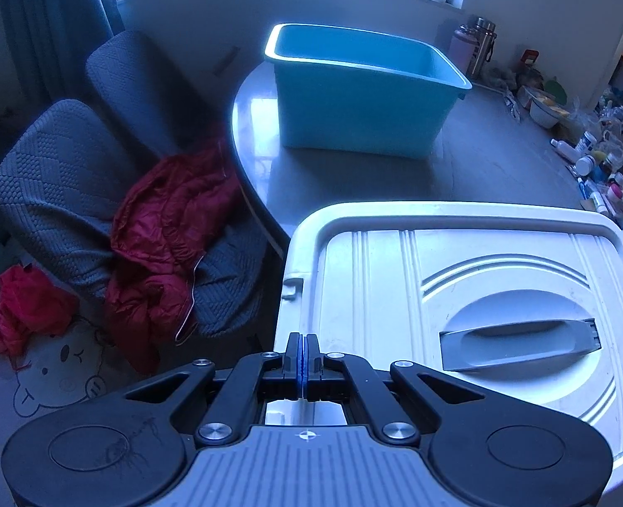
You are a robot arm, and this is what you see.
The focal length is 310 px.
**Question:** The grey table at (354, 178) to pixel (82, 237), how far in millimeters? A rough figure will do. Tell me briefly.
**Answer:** About 594 millimeters, straight-line.

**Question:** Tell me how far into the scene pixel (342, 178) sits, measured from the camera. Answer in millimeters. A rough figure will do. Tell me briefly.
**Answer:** The depth is 503 millimeters.

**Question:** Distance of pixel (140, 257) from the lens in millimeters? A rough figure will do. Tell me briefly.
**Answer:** That's 650 millimeters.

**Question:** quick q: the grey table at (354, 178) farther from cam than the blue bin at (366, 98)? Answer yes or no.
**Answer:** yes

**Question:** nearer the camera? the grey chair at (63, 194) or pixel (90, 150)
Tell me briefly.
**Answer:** The grey chair at (63, 194) is closer.

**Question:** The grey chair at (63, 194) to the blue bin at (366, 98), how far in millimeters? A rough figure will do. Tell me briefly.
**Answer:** About 638 millimeters.

